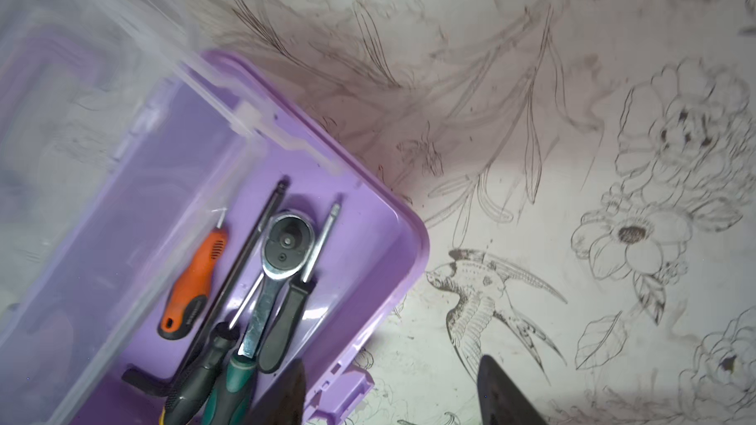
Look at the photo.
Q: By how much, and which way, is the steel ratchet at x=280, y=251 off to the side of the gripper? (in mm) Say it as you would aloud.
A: eighty-two millimetres to the left
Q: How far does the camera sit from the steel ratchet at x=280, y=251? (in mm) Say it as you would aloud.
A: two hundred five millimetres
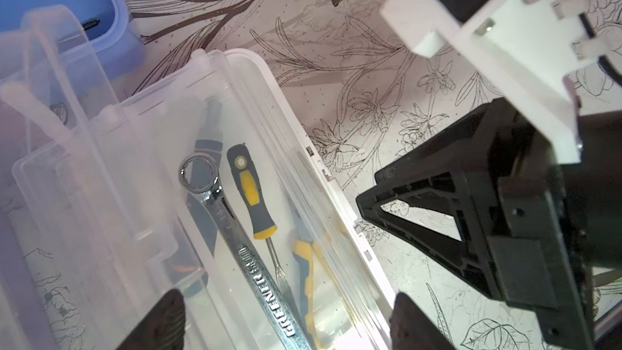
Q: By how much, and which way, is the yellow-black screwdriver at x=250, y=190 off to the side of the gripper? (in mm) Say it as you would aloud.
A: thirty-five millimetres to the left
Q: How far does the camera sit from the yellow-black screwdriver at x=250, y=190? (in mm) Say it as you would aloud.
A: two hundred sixty-seven millimetres
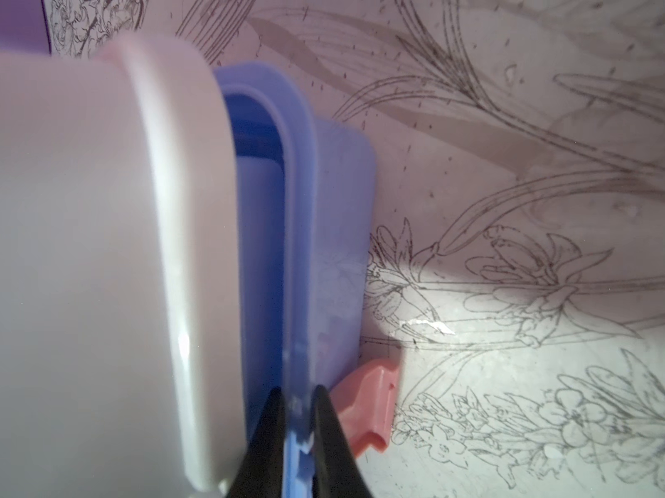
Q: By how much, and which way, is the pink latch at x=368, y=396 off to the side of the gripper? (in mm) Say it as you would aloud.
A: thirty-two millimetres to the right
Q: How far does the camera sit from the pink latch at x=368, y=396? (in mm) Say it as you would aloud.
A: one hundred twenty-seven millimetres
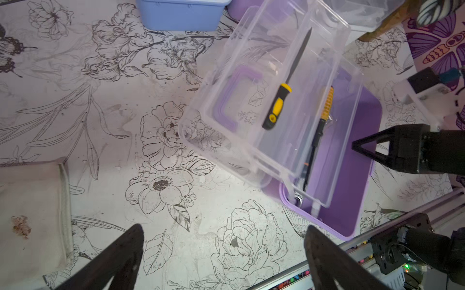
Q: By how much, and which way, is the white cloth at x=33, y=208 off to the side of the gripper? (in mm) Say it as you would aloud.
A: two hundred forty-four millimetres to the left
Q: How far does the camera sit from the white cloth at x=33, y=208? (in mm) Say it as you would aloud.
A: two hundred five millimetres
